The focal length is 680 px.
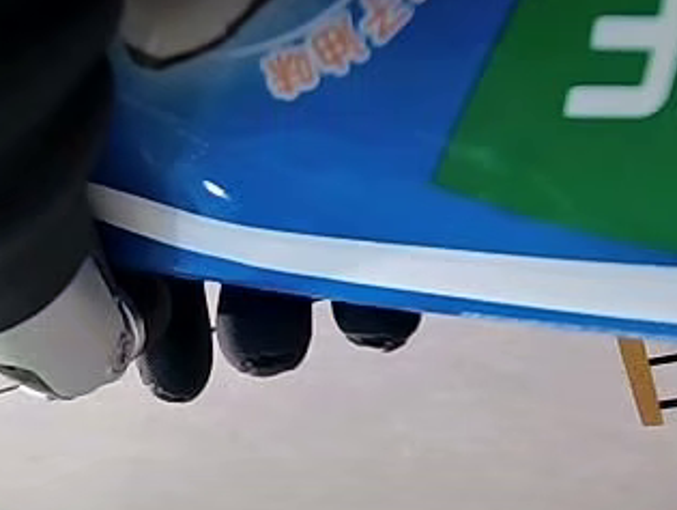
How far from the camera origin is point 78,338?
0.091 meters

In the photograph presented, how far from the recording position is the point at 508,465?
0.788m

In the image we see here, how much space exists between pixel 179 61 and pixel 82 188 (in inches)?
0.74

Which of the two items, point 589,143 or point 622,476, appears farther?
point 622,476

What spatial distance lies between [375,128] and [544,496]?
844mm

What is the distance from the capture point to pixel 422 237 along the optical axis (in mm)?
82

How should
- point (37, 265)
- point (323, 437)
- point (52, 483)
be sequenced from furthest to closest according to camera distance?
point (52, 483), point (323, 437), point (37, 265)

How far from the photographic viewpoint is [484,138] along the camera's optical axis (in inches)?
3.04

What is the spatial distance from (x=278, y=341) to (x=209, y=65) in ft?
0.239

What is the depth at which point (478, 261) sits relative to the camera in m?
0.085

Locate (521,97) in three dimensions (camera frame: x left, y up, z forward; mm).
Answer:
(-18, 16, 75)

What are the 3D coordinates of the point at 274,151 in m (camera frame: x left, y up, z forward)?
(0.008, 0.012, 0.079)

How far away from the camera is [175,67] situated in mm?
79

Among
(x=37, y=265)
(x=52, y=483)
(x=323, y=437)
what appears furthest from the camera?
(x=52, y=483)

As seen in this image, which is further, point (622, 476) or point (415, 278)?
point (622, 476)

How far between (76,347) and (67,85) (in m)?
0.044

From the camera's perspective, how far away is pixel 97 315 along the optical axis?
91 millimetres

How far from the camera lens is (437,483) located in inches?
32.50

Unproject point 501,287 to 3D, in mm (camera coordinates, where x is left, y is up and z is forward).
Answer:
(-20, -4, 89)

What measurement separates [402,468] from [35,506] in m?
0.566

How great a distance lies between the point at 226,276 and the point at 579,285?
4.5 cm

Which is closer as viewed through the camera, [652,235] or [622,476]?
[652,235]

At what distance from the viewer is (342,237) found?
8.4cm
